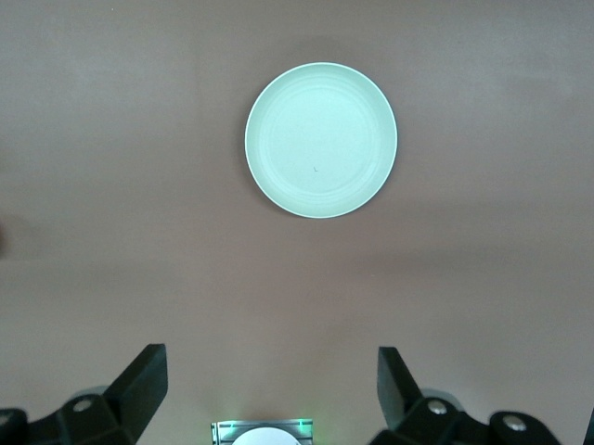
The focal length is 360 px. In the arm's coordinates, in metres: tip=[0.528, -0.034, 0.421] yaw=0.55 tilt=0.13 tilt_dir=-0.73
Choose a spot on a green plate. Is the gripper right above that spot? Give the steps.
Green plate: pixel (322, 134)
Going straight down, the gripper lands at: (279, 200)
Offset right in the image: about 0.067 m
Offset up in the image: about 0.096 m
Image right, in the arm's axes = (cos(yaw), sin(yaw)) = (cos(0.55), sin(0.55)) = (0.853, 0.523)
Image up, in the arm's axes = (-sin(yaw), cos(yaw)) = (-0.523, 0.853)
Move = offset right * image right + offset up * image up = 0.067 * (0.853, 0.523) + 0.096 * (-0.523, 0.853) = (0.007, 0.117) m
Goal = tip + move = (0.528, -0.034) + (0.007, 0.117) = (0.535, 0.083) m
Distance to move = sqrt(0.007^2 + 0.117^2) = 0.117 m
Lined up (within 0.02 m)? 0.117 >= 0.02, so no
